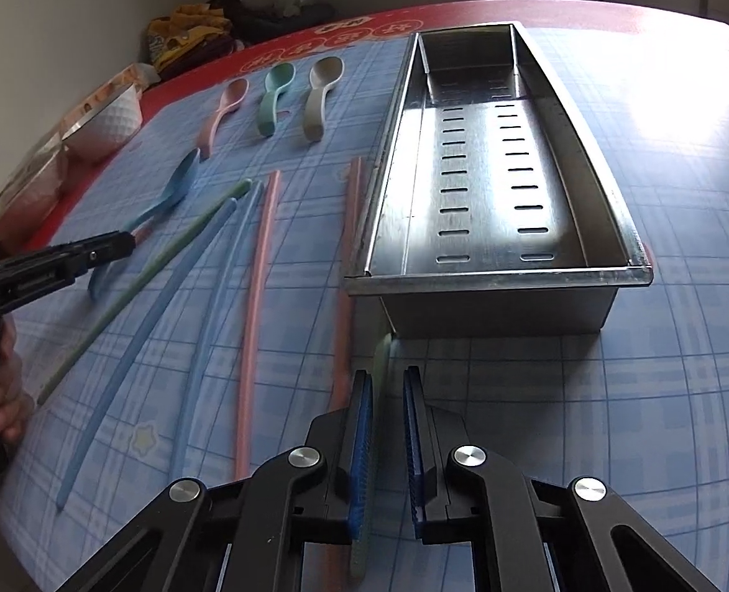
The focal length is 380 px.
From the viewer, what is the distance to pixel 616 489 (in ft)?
0.302

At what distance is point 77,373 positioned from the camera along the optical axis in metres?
0.198

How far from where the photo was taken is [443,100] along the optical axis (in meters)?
0.259

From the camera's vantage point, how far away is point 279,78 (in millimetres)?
365

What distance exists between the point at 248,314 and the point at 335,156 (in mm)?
130

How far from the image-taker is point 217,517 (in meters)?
0.065

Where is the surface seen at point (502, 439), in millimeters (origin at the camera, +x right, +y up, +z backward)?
(45, -48, -116)

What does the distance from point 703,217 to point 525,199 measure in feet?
0.334

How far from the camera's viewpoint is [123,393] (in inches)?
6.95

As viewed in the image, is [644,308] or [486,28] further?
[486,28]

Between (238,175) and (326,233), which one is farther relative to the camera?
(238,175)

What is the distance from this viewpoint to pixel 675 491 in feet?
0.271

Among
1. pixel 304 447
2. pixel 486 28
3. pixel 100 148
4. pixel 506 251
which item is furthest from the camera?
pixel 100 148

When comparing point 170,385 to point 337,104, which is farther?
point 337,104

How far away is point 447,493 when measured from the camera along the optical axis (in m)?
0.070

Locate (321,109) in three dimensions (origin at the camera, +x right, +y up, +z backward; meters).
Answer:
(-0.034, 0.142, -0.267)

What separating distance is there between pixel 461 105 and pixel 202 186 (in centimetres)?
20.9

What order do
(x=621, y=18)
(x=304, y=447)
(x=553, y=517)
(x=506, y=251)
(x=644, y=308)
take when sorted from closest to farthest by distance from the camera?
(x=553, y=517) → (x=304, y=447) → (x=644, y=308) → (x=506, y=251) → (x=621, y=18)

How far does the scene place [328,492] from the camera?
72 mm

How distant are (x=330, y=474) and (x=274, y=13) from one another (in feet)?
4.181

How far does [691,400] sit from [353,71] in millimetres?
389

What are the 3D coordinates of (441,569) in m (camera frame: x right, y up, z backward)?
(0.023, -0.085, -0.096)

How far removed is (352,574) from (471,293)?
99 mm
